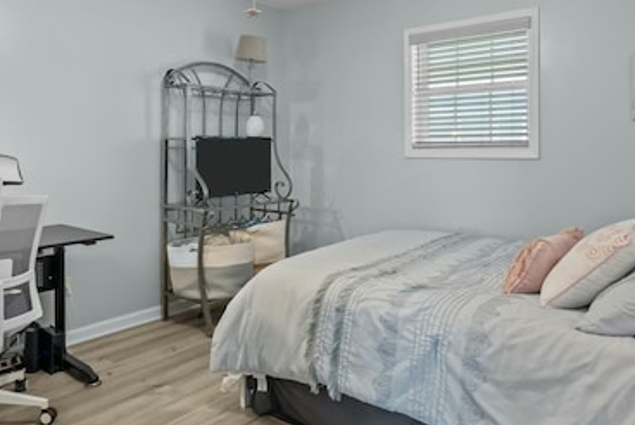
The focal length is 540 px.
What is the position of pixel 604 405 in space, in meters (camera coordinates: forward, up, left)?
(1.61, -0.55, -0.83)

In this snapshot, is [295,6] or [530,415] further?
[295,6]

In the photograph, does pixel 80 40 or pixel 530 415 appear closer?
pixel 530 415

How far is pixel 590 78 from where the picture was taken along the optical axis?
3.24 metres

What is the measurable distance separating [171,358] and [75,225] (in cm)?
104

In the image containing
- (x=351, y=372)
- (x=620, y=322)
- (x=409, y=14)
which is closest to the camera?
(x=620, y=322)

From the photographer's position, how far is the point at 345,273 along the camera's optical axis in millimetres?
2440

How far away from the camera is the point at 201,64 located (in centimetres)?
401

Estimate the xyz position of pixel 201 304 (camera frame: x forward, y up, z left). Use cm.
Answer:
(388, -65, 83)

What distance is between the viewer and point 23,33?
121 inches

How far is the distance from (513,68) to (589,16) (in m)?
0.54

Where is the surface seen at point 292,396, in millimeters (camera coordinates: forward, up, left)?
(2451, -804, 112)

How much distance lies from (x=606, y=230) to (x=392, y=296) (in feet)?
2.79

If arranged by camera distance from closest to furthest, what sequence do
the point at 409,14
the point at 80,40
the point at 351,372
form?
the point at 351,372, the point at 80,40, the point at 409,14

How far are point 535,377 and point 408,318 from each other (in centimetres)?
48

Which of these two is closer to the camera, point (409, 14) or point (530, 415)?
point (530, 415)

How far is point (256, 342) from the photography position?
7.88 feet

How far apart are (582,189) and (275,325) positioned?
2.15m

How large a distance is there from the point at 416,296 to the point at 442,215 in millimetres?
1843

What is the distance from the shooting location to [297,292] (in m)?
2.33

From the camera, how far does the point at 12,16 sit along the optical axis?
9.94 ft

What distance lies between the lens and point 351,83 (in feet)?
14.1

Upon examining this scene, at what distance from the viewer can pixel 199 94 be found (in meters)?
4.05
